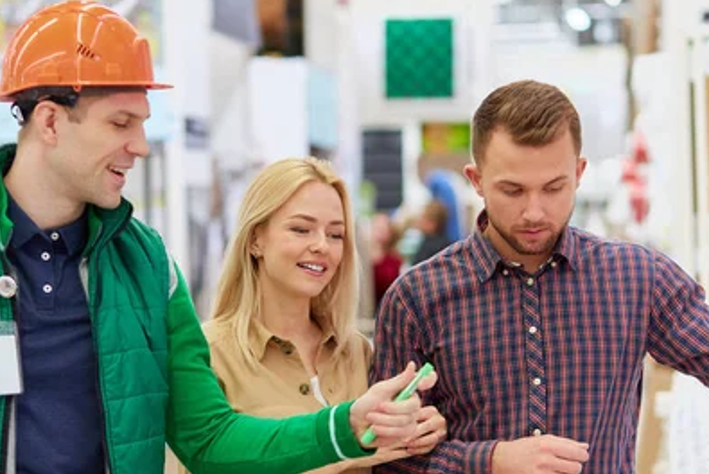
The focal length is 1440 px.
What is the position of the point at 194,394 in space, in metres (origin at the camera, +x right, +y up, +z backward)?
(-0.28, -0.27, -2.50)

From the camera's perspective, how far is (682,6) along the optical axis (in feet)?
27.4

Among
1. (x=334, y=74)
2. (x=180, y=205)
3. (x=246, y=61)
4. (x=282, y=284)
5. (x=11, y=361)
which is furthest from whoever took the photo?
(x=334, y=74)

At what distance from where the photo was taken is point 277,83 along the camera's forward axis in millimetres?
10001

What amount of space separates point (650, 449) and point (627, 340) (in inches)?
115

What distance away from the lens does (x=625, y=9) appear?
30782 millimetres

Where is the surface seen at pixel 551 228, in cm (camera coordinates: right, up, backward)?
(32, 1, -235)

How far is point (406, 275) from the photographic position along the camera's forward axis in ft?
8.20

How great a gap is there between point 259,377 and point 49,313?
0.50 m

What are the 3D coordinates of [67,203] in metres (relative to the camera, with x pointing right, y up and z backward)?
(-0.48, 0.06, -2.40)

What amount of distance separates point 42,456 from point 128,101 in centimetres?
60

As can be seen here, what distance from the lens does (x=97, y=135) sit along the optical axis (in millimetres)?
2360

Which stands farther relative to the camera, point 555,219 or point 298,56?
point 298,56

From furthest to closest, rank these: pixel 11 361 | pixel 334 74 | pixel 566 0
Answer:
pixel 566 0 > pixel 334 74 > pixel 11 361

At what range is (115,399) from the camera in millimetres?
2352

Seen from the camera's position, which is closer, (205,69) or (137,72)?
(137,72)

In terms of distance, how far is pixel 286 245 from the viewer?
2.75 metres

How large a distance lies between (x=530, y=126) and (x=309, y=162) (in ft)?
2.06

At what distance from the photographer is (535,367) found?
243cm

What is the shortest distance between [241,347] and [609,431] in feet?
2.39

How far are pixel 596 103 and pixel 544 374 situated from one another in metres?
16.5

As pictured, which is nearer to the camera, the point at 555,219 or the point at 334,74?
the point at 555,219

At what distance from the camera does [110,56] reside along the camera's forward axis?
2.38m
